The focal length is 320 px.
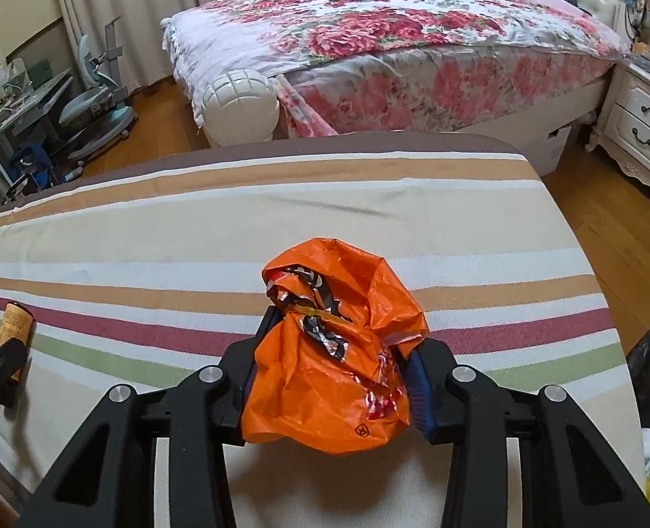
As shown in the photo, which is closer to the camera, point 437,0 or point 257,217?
point 257,217

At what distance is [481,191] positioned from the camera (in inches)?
6.52

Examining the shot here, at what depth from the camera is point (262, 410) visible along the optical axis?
71 millimetres

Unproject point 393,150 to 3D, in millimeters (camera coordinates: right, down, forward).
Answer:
(45, -74, 195)

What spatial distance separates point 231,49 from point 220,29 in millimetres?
195

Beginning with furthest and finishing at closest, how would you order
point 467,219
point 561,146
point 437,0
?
point 561,146, point 437,0, point 467,219

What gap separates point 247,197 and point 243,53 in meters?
0.30

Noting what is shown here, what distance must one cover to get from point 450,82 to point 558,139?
801mm

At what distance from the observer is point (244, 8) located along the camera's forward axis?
0.68 m

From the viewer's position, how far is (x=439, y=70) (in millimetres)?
435

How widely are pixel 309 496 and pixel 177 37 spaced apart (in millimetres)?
961

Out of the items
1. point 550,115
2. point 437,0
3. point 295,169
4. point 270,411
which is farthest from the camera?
point 550,115

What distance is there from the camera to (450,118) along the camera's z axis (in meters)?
0.53

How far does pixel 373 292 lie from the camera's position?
0.10 m

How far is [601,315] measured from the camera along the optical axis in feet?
0.36

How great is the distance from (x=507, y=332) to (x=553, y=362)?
0.03 meters

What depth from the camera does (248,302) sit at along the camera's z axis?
143mm

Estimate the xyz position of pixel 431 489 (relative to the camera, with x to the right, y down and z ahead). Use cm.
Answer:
(3.6, 8.2, 8.7)

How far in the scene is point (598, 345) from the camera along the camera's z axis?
0.335 ft

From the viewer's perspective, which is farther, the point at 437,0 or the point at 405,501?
the point at 437,0

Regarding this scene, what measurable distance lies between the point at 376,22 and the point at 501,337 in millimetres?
518

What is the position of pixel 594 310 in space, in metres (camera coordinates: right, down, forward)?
(0.132, 0.027, 0.112)
